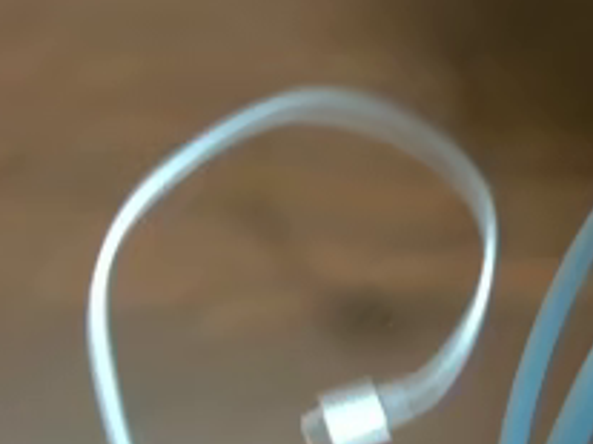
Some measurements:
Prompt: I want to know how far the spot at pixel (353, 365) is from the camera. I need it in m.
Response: 0.312

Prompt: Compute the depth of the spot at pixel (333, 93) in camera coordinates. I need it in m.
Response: 0.326

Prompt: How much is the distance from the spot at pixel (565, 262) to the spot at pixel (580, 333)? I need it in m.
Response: 0.026

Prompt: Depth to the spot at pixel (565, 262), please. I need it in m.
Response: 0.316

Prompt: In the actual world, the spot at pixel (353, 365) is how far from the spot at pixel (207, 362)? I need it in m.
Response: 0.048

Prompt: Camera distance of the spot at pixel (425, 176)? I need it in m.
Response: 0.321

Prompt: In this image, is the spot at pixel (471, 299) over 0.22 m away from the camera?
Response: yes

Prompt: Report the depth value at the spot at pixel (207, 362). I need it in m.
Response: 0.313

